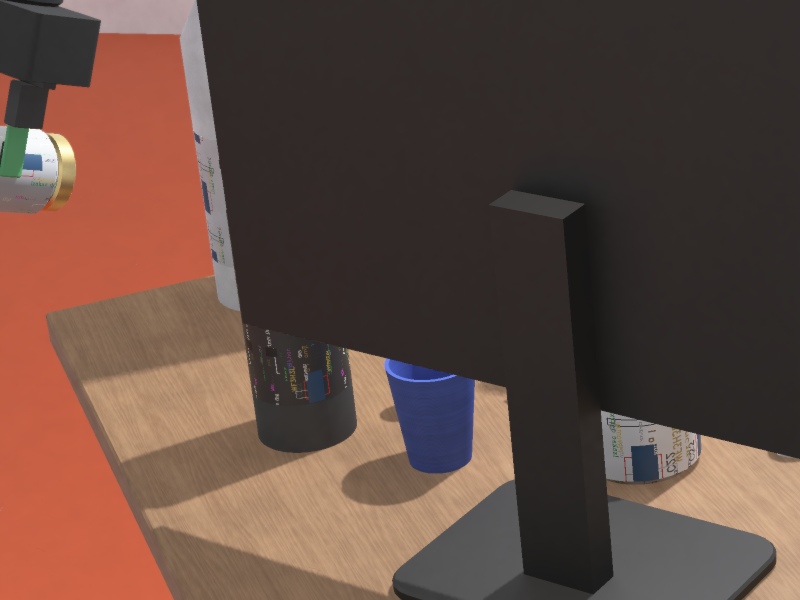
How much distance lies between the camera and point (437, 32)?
1.588m

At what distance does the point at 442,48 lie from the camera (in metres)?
1.591

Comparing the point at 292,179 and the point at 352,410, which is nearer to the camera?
the point at 292,179

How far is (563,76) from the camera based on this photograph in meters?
1.542

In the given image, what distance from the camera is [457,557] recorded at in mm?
1729

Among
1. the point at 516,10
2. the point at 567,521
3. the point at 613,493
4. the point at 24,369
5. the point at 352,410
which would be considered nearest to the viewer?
the point at 516,10

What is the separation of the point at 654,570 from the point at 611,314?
0.645 ft

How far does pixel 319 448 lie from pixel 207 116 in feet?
1.049

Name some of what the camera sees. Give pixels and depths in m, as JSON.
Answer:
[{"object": "jar", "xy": [40, 175], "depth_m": 1.832}]

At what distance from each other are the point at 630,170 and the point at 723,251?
75 millimetres

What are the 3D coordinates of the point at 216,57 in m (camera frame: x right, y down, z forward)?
(-0.123, -0.163, 1.713)

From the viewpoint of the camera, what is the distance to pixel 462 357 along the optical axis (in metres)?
1.690

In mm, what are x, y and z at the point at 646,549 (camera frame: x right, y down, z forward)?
(166, 168, 1713)

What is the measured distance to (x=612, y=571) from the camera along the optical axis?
168.5 centimetres

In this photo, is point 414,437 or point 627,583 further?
point 414,437

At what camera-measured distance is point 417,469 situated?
186.2 cm

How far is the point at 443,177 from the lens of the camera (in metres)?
1.635

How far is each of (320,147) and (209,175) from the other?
417mm
